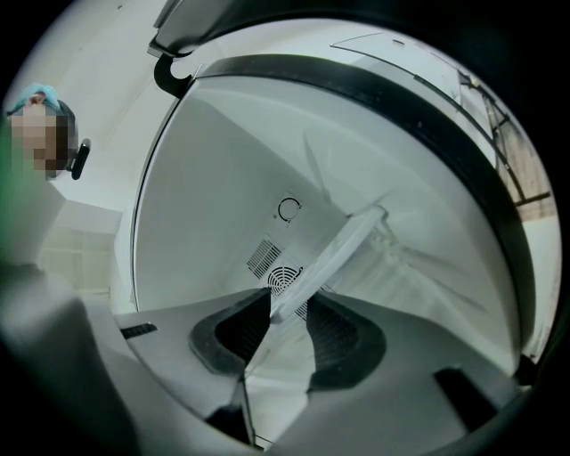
(1) The spot at (191,244) or the spot at (188,199), farther from camera?
Solution: spot at (191,244)
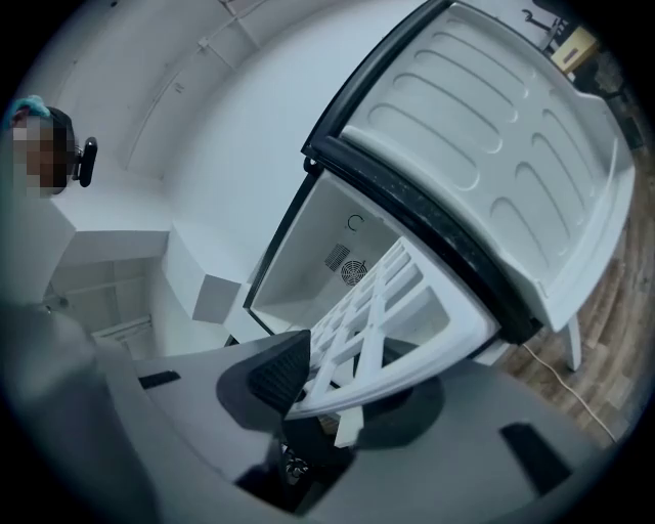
(2) The spot at (320,274) or the spot at (303,211), farther from camera?
Solution: spot at (320,274)
